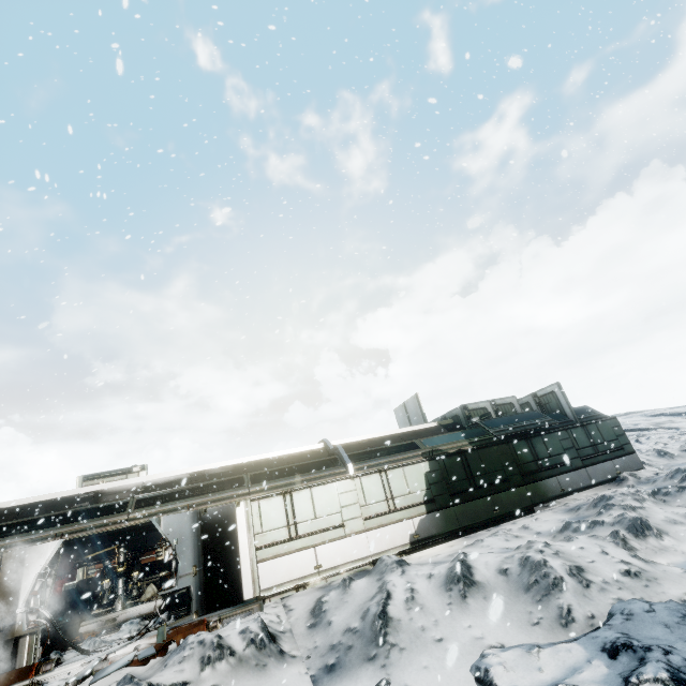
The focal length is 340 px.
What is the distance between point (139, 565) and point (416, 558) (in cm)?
1227

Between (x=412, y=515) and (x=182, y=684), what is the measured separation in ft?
26.9

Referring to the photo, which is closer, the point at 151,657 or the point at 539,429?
the point at 151,657

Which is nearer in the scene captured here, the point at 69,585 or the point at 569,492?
the point at 569,492

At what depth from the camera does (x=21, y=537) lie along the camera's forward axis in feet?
31.9

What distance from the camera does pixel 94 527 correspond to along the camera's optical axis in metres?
10.1

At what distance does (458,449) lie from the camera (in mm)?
14469

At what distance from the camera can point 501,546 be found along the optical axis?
403 inches

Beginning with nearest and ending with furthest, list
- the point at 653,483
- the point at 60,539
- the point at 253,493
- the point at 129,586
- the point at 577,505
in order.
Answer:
1. the point at 60,539
2. the point at 253,493
3. the point at 577,505
4. the point at 653,483
5. the point at 129,586

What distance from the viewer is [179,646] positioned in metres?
7.23

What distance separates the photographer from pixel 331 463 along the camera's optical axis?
14.5m

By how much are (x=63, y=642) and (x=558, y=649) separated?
1687 cm

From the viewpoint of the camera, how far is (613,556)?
311 inches

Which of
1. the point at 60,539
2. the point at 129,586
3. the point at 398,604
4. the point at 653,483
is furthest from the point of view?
the point at 129,586

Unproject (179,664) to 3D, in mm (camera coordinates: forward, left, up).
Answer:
(6645, 3167, -6219)

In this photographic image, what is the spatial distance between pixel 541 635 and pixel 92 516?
1627 centimetres

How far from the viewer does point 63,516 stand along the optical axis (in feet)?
45.2

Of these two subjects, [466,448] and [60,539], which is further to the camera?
[466,448]

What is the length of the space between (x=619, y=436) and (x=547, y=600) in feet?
44.8

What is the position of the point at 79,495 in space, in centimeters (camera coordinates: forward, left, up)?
(1231, 945, -548)

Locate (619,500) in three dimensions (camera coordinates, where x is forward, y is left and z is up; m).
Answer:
(11.34, -9.12, -5.19)

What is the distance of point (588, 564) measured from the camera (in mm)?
7738

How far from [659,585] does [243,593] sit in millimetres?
10173
